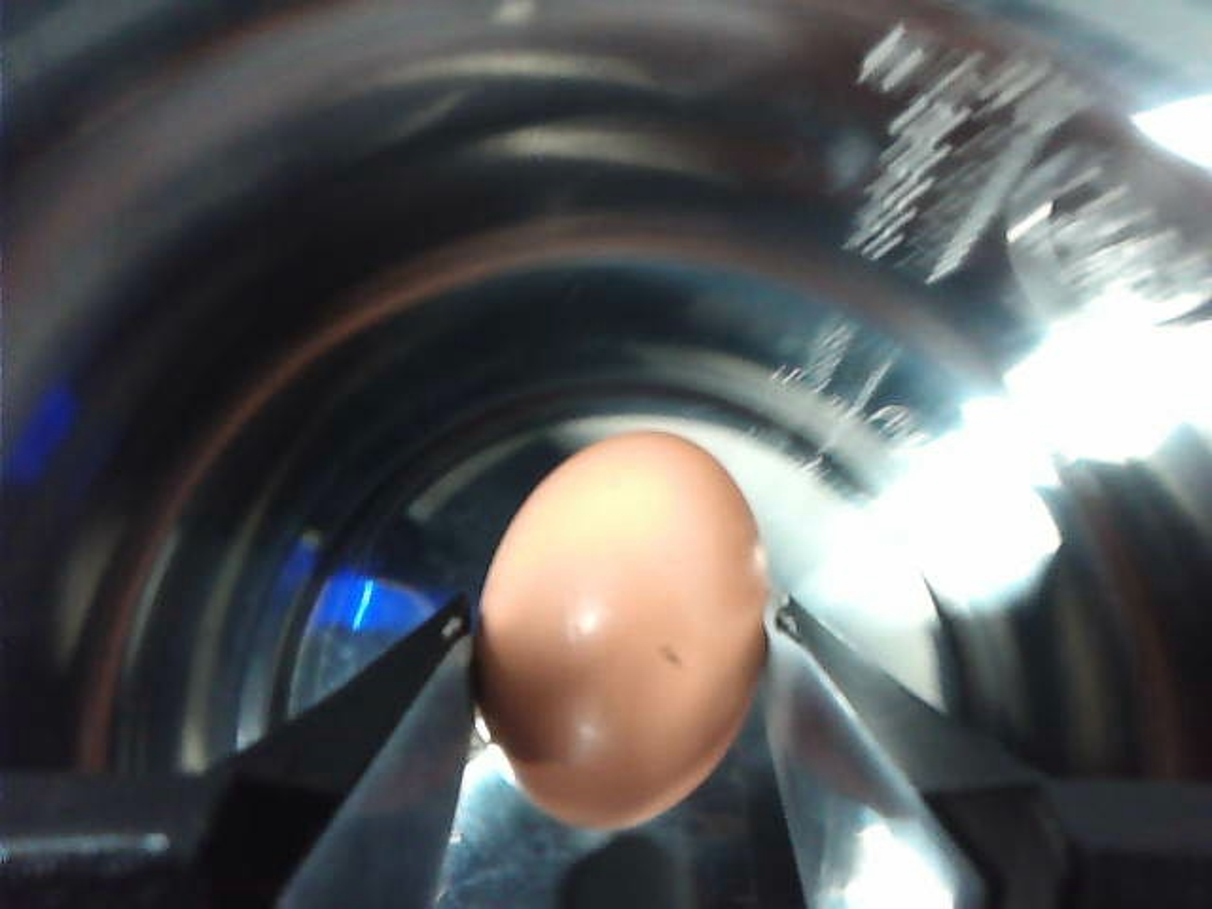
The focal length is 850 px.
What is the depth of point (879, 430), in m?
0.18
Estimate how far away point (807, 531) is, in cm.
19.4
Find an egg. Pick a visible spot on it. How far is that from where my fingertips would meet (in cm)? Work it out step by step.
Where the fingertips would meet: pixel (620, 616), depth ≈ 13.4 cm
Egg: pixel (620, 642), depth ≈ 10.6 cm
Forward = object depth − fingertip depth = 10.6 − 13.4 = -2.8 cm
Right of the fingertips ≈ 0.0 cm
Down from the fingertips ≈ -0.2 cm
Straight-line distance = √(forward² + right² + down²) = √((-2.8)² + 0.0² + (-0.2)²) = 2.8 cm
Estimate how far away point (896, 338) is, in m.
0.17
